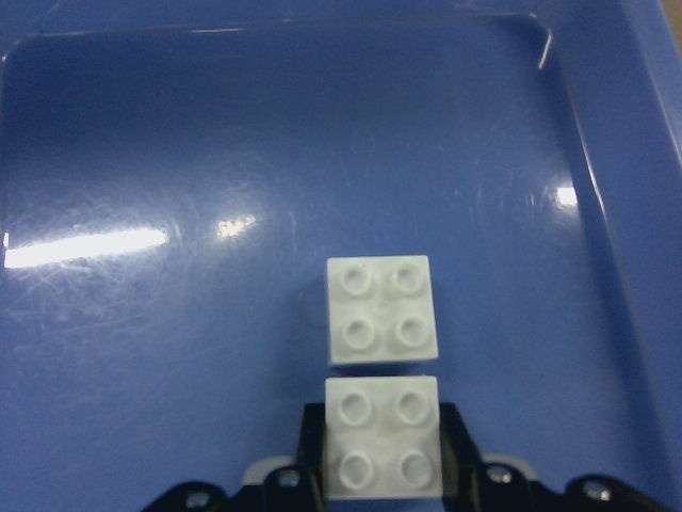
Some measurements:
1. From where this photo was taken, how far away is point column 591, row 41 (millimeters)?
About 190 millimeters.
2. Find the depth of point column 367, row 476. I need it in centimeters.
About 13.2 centimeters.
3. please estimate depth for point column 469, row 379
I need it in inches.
About 6.5 inches.
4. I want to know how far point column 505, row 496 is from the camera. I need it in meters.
About 0.104 meters.
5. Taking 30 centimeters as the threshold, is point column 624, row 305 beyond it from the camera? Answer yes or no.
No.
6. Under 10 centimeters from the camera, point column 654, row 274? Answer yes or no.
No.
